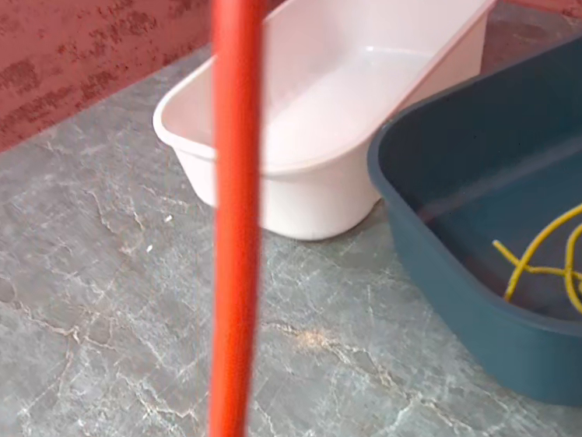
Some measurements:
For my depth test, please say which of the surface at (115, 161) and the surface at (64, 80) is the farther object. the surface at (64, 80)
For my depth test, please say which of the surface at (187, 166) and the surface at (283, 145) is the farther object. the surface at (283, 145)
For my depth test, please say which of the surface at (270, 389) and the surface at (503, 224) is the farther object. the surface at (503, 224)
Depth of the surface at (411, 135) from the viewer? roughly 296 mm
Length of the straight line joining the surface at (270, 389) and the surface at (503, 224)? roughly 157 mm
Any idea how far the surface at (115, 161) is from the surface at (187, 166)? roughly 141 mm
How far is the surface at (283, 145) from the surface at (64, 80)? roughly 317 mm
